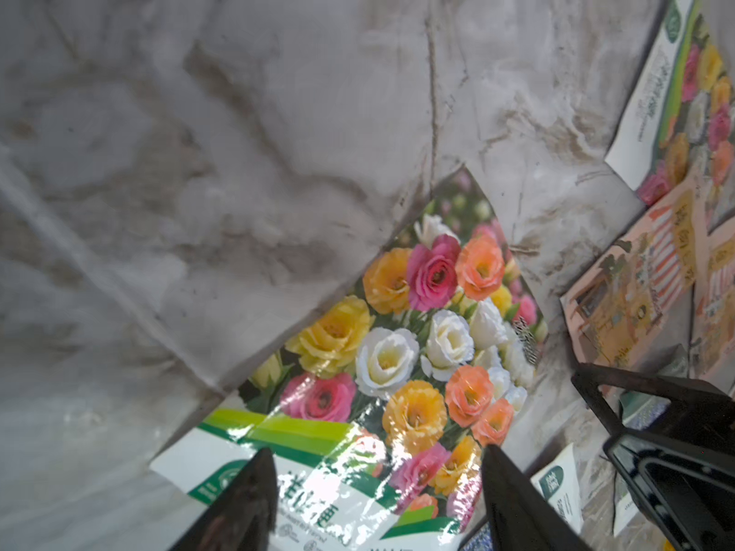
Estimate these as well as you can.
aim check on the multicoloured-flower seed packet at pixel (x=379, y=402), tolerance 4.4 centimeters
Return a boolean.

True

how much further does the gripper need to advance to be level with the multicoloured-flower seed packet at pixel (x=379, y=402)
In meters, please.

0.045 meters along the approach axis.

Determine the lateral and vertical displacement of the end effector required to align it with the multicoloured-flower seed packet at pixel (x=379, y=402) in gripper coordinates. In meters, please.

Shift 0.001 meters left and 0.024 meters down.

